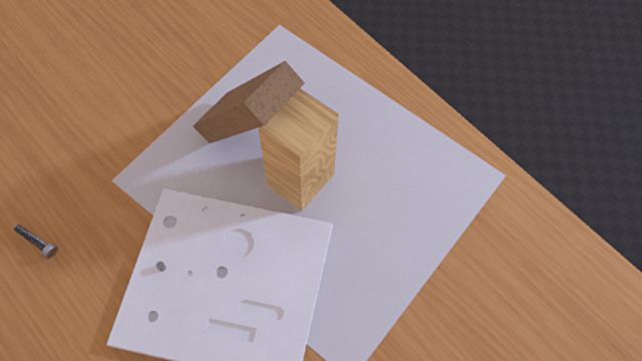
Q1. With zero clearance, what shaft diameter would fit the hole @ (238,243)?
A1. About 3.0 cm.

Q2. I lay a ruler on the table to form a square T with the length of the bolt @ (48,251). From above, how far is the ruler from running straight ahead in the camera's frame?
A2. About 33 degrees.

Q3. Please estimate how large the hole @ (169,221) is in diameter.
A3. About 1.3 cm.

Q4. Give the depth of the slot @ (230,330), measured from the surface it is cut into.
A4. About 0.3 cm.

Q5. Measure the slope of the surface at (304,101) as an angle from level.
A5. About 0 degrees.

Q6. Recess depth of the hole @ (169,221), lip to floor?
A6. About 0.6 cm.

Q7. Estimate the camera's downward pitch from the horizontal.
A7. About 65 degrees.

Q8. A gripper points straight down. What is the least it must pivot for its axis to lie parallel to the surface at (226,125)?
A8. About 0 degrees.

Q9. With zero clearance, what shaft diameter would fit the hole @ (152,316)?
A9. About 1.0 cm.

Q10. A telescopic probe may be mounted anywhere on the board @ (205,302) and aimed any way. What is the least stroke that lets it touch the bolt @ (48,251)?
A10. About 7.9 cm.

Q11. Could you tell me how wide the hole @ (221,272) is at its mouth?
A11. About 1.2 cm.

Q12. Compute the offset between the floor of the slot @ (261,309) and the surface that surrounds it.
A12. About 0.3 cm.

